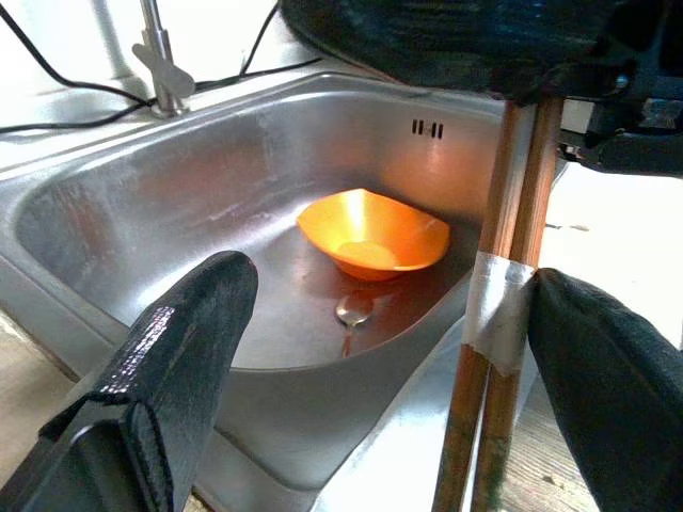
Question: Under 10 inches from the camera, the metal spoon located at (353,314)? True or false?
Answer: false

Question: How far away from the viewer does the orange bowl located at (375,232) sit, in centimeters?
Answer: Depth: 60.8 centimeters.

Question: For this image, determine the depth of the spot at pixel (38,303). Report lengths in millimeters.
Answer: 242 millimeters.

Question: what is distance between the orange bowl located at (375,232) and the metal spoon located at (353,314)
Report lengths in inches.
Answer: roughly 6.1 inches

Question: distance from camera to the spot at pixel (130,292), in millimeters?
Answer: About 449 millimeters.

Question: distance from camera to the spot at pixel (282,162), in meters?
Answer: I'd estimate 0.607 meters.

